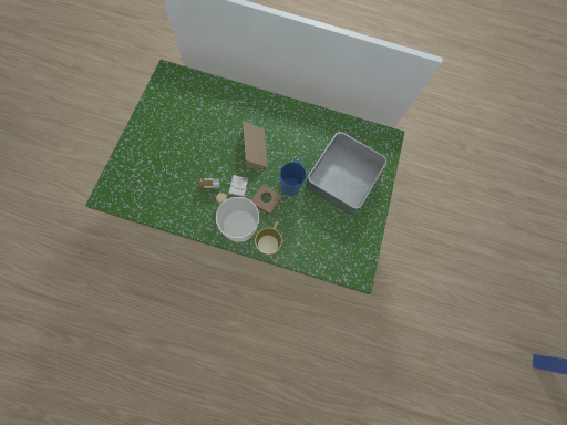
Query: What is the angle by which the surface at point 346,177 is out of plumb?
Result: 90°
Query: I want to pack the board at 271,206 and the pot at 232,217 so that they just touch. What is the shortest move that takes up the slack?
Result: 0.03 metres
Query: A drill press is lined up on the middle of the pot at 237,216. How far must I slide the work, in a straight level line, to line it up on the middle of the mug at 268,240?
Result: 0.10 metres
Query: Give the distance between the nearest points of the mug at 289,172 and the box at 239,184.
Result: 0.10 metres
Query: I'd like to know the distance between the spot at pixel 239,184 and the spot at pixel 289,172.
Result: 0.16 metres
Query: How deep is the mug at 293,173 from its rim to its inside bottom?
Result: 0.10 metres
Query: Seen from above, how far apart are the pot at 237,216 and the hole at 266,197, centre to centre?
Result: 0.12 metres
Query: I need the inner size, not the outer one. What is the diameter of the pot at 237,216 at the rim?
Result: 0.11 metres
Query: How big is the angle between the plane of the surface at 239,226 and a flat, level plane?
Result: 0°
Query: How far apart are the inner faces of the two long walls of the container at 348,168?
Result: 0.17 metres
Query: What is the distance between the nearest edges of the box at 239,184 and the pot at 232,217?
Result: 0.04 metres
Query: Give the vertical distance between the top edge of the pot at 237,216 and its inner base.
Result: 0.09 metres
